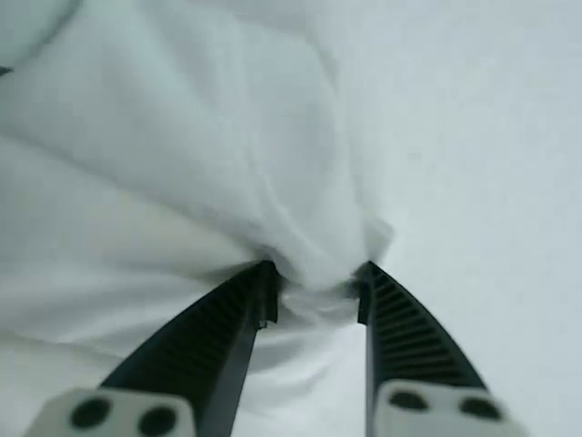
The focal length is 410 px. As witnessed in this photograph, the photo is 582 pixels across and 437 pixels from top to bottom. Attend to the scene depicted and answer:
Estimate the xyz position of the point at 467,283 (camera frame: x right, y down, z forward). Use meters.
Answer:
(0.058, 0.023, 0.133)

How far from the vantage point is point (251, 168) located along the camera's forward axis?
0.376 feet

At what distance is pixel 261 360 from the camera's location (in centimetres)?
13.5

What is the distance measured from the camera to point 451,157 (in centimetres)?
12.1

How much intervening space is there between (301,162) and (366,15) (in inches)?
1.62

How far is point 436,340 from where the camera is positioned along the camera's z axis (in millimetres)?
94

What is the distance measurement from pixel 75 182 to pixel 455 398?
4.13 inches

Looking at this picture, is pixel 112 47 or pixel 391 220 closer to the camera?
pixel 112 47

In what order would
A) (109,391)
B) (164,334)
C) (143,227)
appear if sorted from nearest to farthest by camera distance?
(109,391) → (164,334) → (143,227)

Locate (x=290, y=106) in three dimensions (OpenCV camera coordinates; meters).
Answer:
(0.001, -0.029, 0.111)

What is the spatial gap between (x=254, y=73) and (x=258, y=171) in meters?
0.026

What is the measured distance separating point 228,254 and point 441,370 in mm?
68

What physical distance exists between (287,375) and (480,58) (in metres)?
0.114

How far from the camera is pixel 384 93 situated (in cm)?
11.4

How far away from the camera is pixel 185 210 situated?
11.9 centimetres

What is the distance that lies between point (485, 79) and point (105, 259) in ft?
0.394

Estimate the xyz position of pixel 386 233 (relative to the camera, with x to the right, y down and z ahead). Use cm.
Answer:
(3.0, 0.6, 12.4)

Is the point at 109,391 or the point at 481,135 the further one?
the point at 481,135

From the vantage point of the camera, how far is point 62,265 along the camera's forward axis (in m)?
0.121

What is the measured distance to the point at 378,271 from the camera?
0.122 m

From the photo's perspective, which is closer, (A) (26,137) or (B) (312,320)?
(A) (26,137)

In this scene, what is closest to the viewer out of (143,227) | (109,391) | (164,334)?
(109,391)

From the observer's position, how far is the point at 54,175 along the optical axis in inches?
4.38
